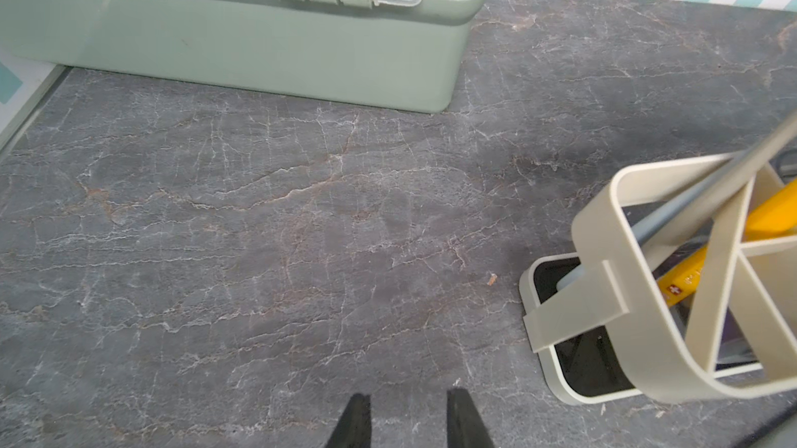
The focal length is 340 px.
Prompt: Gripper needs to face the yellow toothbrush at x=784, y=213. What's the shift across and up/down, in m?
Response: You point straight at the yellow toothbrush at x=784, y=213 after moving 0.148 metres right and 0.029 metres up.

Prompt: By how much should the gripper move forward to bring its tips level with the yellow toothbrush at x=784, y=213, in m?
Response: The forward distance from the fingertips along the gripper's pointing direction to the yellow toothbrush at x=784, y=213 is 0.058 metres.

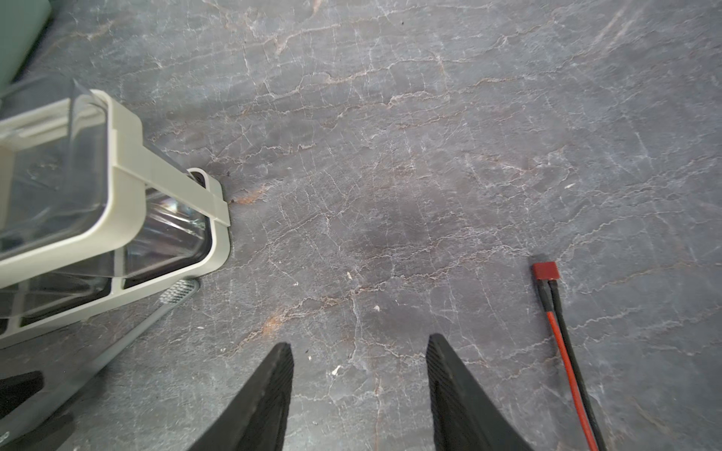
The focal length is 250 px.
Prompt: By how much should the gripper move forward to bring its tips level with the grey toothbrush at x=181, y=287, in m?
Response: The forward distance from the fingertips along the gripper's pointing direction to the grey toothbrush at x=181, y=287 is 0.086 metres.

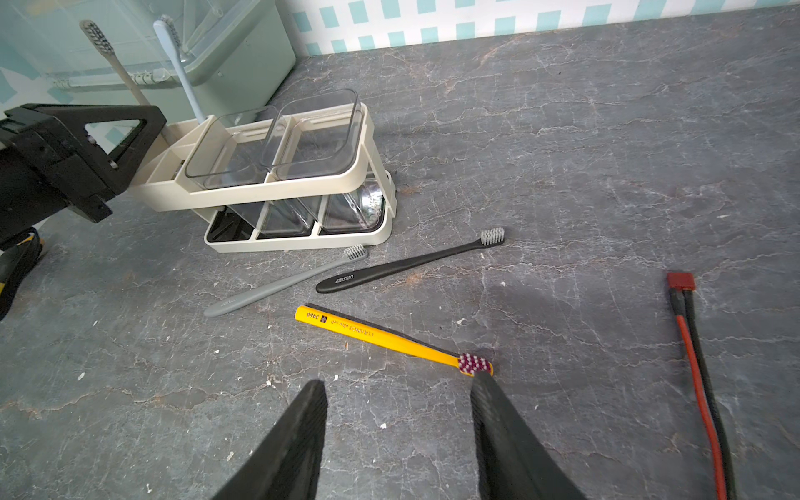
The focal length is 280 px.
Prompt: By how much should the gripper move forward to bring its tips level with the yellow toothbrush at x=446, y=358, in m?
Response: The forward distance from the fingertips along the gripper's pointing direction to the yellow toothbrush at x=446, y=358 is 0.096 metres.

